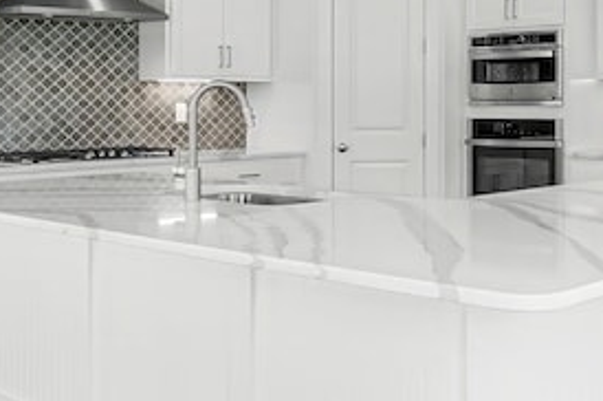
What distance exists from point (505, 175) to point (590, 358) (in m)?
3.83

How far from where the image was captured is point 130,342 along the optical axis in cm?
321

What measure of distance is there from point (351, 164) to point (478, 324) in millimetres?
4137

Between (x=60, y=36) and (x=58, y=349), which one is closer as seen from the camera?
(x=58, y=349)

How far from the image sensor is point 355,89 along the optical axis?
6284 mm

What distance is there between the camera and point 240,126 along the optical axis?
6.85m

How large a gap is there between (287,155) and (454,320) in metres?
4.09

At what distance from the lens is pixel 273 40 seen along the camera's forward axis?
6.51 meters

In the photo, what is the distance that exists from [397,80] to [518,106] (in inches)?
30.9

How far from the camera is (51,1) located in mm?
5388

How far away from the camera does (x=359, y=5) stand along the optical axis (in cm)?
624

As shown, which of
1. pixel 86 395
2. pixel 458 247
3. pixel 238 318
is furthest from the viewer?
pixel 86 395

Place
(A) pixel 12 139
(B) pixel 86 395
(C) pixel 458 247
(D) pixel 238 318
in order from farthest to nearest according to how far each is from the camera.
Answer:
1. (A) pixel 12 139
2. (B) pixel 86 395
3. (D) pixel 238 318
4. (C) pixel 458 247

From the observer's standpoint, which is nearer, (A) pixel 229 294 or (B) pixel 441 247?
(B) pixel 441 247

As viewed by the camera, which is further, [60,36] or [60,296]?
[60,36]

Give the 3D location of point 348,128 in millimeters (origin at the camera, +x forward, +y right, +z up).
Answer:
(6307, 297, 447)

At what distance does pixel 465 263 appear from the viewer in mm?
2009

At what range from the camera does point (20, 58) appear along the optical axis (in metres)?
5.78

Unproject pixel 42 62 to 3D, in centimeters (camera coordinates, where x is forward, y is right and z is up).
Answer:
(587, -144, 78)

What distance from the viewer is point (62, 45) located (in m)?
5.94

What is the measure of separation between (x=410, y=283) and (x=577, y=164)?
415 cm

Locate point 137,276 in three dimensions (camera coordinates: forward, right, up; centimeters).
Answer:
(317, -48, -22)

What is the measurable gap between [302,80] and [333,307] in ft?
13.0
